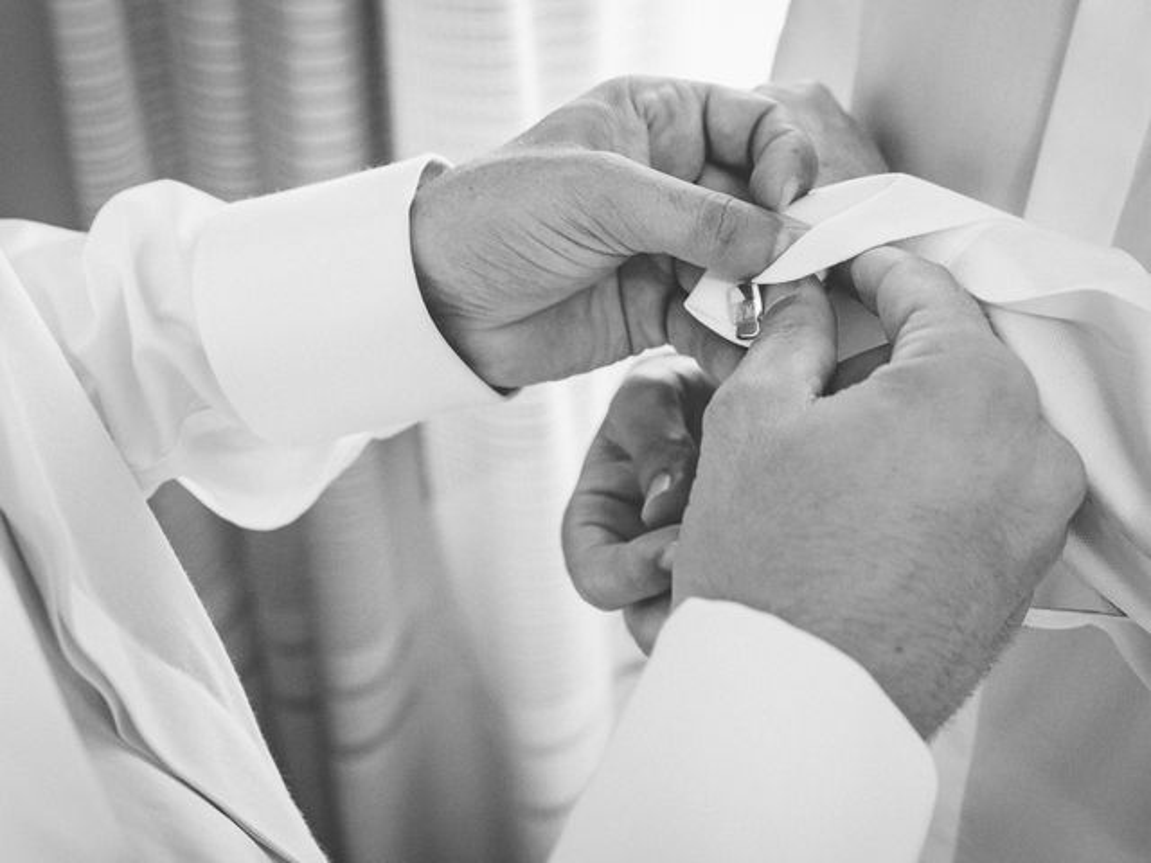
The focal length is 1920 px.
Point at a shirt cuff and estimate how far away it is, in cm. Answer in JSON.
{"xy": [326, 311], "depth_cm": 59.9}
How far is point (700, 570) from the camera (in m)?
0.48
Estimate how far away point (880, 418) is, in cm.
46.5
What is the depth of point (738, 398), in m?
0.49
